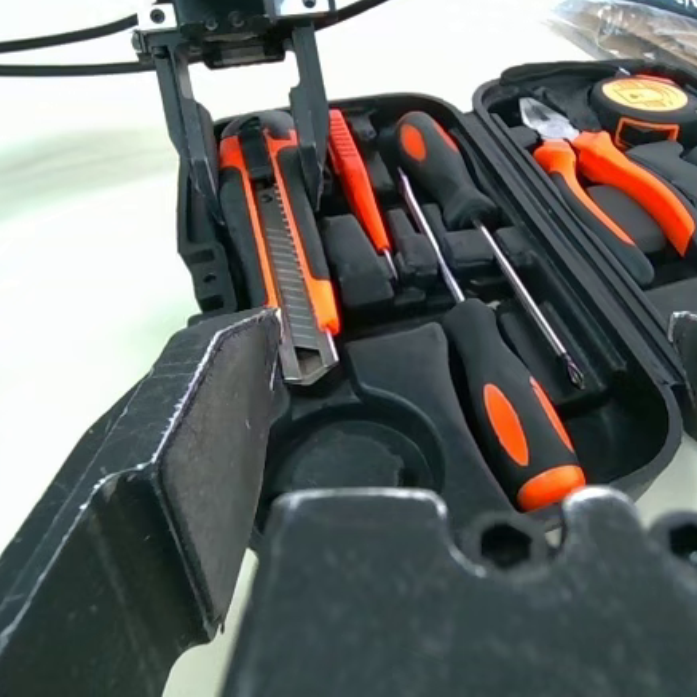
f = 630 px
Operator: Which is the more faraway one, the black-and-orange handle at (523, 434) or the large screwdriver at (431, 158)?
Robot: large screwdriver
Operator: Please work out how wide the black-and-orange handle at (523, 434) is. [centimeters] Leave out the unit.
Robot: 2.4
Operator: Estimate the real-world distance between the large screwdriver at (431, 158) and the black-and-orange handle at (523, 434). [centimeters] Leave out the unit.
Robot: 15.4
